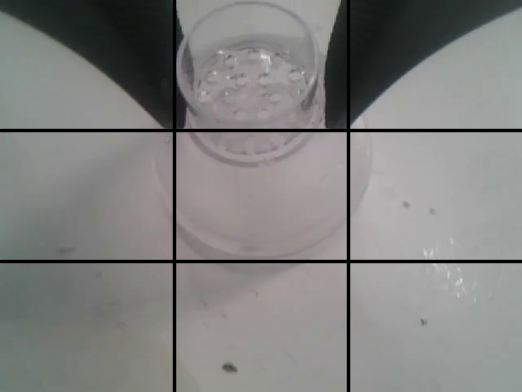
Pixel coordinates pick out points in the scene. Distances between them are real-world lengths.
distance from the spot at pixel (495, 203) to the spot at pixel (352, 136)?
3 inches
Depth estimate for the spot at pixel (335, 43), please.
4 inches
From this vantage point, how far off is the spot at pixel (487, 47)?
8 inches
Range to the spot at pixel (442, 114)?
7 inches
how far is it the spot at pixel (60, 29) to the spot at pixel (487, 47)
8 inches
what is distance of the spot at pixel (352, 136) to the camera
7 inches
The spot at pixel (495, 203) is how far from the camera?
7 inches
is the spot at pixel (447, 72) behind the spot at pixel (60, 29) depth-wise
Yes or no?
yes
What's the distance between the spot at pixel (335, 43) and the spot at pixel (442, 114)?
4 inches
